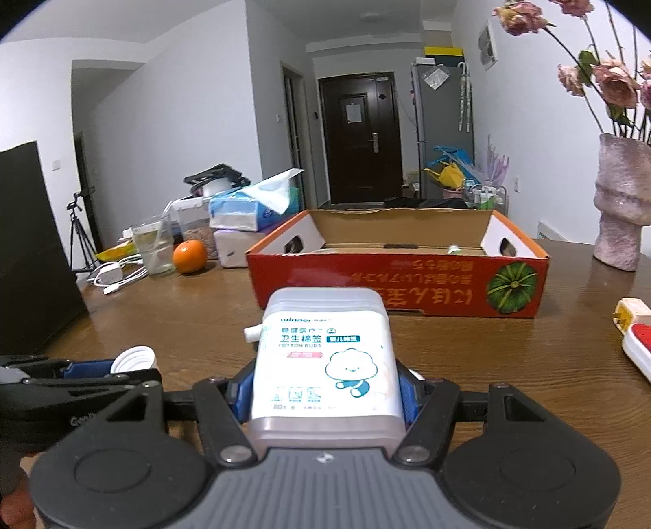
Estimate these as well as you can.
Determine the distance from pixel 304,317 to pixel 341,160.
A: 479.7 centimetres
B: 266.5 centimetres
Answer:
A
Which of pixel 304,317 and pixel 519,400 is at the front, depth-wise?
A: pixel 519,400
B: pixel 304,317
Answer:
A
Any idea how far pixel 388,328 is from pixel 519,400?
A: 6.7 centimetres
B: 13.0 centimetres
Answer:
A
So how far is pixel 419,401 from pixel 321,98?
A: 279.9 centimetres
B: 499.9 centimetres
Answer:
B
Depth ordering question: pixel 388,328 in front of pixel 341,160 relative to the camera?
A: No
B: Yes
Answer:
B
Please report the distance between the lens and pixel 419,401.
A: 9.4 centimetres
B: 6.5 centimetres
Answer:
A
